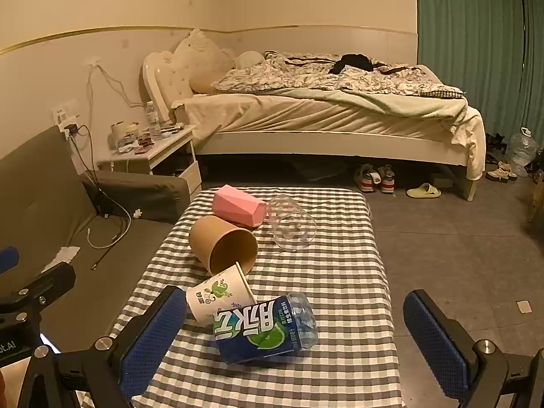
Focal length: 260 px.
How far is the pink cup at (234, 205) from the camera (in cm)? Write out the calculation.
Physical size ≈ 10.7 cm
Endpoints: (214, 197), (264, 219)
Size in the image = √((264 − 214)² + (219 − 197)²) = 55 px
Distance = focal length × physical size / size in the image = 260 × 10.7 / 55 = 50.6 cm
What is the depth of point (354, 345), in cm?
29.2
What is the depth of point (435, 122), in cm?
126.8
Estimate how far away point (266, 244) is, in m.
0.457
